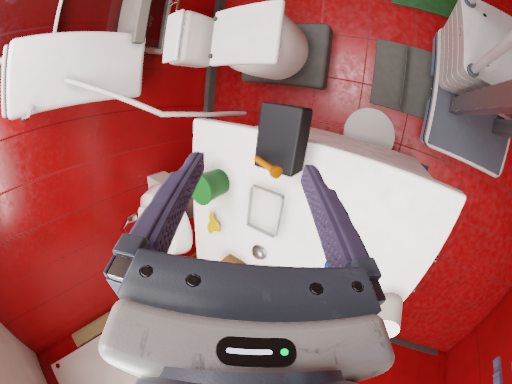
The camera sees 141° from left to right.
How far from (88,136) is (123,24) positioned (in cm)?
73.5

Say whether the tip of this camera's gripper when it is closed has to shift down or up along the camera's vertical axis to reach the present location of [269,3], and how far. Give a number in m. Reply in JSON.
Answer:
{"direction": "up", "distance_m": 0.876}

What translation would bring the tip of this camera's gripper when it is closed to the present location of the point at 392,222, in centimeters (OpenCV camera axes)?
(36.9, 10.2, 30.5)

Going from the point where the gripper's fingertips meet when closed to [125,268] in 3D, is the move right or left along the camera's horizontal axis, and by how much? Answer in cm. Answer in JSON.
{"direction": "left", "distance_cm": 4.5}

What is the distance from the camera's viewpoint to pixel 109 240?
52.59 inches

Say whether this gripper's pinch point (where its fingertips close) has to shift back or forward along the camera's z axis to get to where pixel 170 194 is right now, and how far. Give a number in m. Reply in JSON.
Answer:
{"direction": "back", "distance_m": 0.062}

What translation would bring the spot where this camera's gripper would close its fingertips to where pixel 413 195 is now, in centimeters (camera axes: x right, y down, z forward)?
(40.0, 2.9, 25.3)

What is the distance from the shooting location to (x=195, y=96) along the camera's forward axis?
1.629m

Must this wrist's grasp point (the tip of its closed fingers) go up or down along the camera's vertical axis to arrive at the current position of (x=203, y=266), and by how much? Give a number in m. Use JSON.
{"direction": "down", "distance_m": 0.043}

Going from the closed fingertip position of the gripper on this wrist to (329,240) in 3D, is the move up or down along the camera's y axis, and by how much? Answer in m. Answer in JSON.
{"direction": "down", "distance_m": 0.045}

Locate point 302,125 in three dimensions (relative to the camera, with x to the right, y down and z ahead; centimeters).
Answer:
(11.1, -15.8, 46.9)

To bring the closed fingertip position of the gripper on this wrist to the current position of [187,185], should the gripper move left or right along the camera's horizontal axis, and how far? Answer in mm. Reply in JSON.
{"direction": "left", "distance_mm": 40}

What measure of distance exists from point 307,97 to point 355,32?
0.590 meters

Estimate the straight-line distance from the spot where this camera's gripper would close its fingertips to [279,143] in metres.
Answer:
0.360

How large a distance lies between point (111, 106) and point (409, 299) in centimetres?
270.1

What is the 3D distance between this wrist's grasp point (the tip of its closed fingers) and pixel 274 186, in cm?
48.9

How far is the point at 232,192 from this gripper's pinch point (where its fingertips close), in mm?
603

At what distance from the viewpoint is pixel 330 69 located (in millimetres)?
1150

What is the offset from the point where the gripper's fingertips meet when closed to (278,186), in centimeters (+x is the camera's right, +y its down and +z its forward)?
(7.2, 0.3, 47.7)

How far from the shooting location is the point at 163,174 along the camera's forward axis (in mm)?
1508
